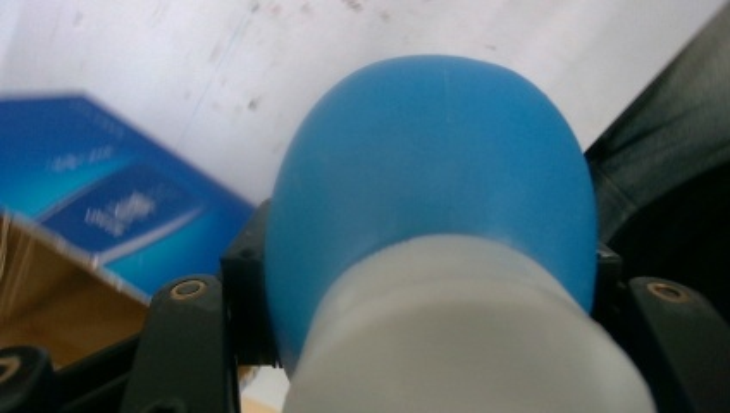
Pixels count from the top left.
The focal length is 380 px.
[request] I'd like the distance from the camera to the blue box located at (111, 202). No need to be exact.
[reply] Roughly 240 mm
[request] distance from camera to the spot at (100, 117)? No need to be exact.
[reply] Roughly 312 mm
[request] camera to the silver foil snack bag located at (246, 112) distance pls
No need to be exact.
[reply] I can't spot any silver foil snack bag.
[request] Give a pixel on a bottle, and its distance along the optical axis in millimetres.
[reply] (436, 198), 77 mm
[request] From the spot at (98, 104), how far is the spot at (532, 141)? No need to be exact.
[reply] Roughly 374 mm
